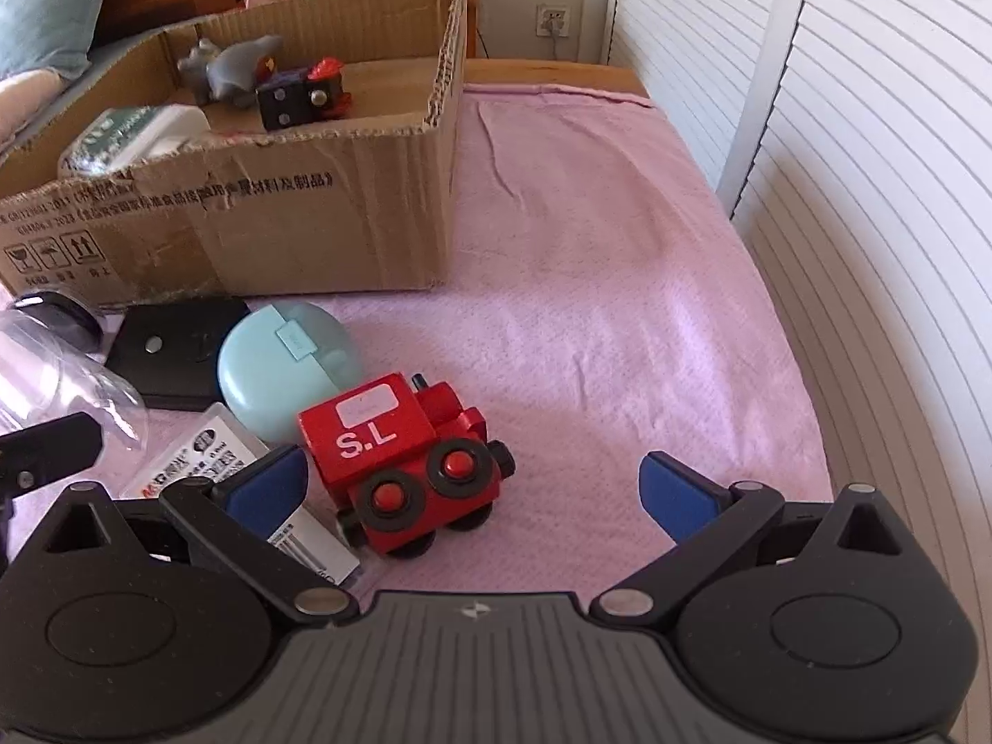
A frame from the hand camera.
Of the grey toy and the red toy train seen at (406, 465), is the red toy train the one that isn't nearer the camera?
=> no
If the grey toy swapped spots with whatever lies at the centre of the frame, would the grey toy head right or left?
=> right
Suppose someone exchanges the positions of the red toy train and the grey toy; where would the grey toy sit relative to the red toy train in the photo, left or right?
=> right
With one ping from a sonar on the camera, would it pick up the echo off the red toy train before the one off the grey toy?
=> yes
